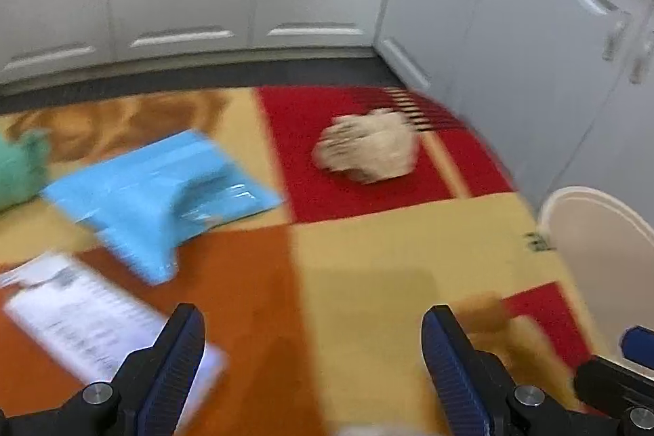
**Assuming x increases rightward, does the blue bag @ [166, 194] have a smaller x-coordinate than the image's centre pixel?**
yes

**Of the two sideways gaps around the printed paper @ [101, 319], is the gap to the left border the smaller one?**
yes

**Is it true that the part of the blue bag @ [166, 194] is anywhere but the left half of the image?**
no

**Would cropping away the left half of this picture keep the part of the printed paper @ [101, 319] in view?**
no

